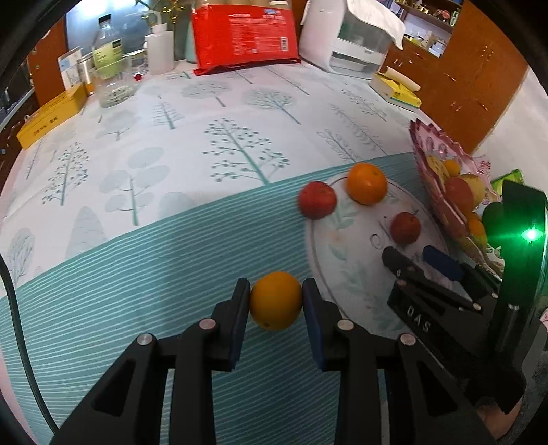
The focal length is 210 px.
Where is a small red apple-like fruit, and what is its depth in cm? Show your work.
Position in the image: (316, 196)
Edges: (300, 209), (333, 190)
Span in pixels = √((333 − 300)² + (209 − 190)²) = 38 px
Actual span ≈ 3.3 cm
Depth = focal length × actual span / span in pixels = 210 × 3.3 / 38 = 18.2 cm
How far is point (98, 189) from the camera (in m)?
0.16
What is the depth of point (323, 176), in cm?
22.0
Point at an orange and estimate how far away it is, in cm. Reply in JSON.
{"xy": [366, 181], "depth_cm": 18.6}
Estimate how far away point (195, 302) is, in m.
0.14
